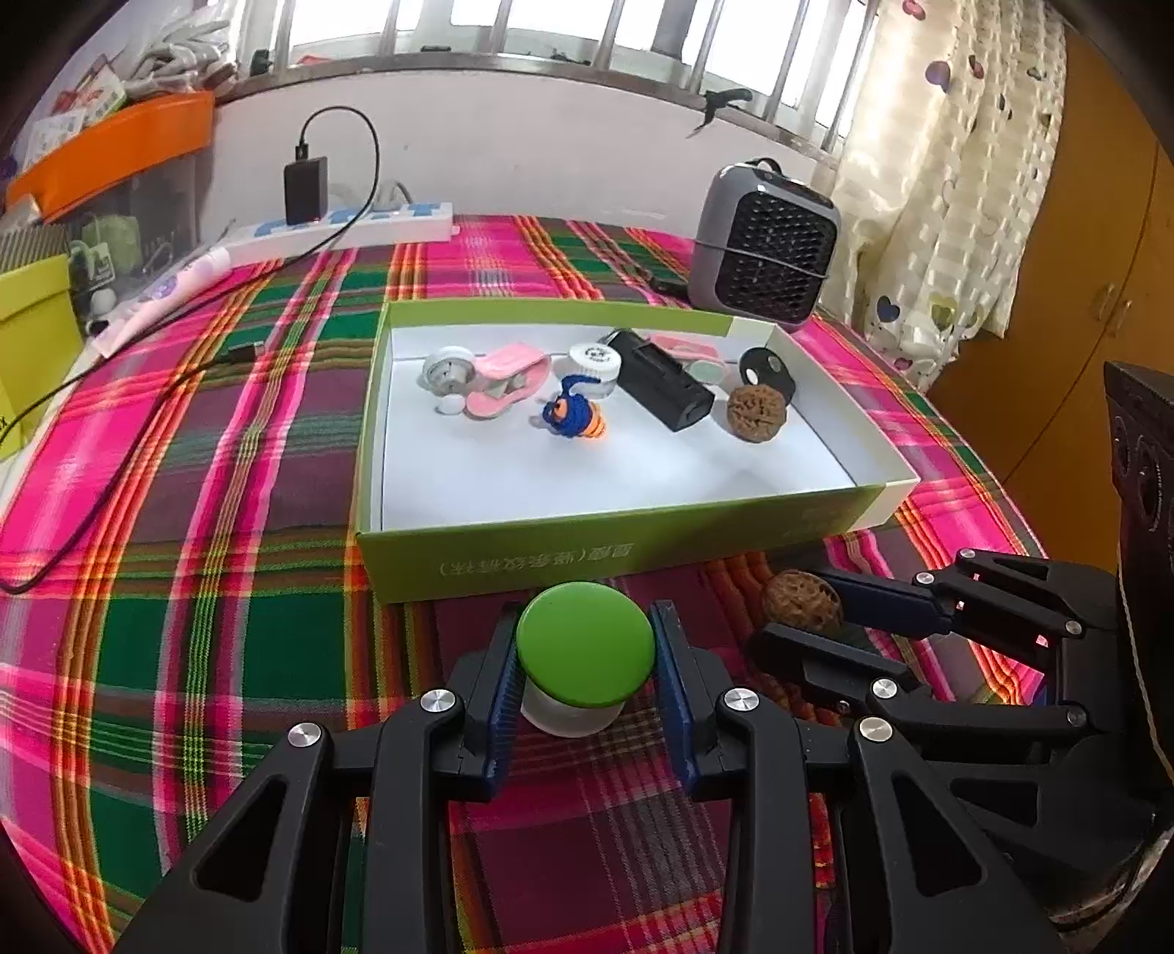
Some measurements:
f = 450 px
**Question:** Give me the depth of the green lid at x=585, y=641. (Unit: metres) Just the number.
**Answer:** 0.100

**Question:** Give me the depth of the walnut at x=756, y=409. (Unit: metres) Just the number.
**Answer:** 0.210

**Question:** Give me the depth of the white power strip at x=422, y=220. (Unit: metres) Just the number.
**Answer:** 0.337

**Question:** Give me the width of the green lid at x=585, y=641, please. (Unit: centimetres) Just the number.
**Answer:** 3.2

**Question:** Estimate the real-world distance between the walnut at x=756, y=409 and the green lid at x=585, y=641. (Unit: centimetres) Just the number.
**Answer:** 15.9

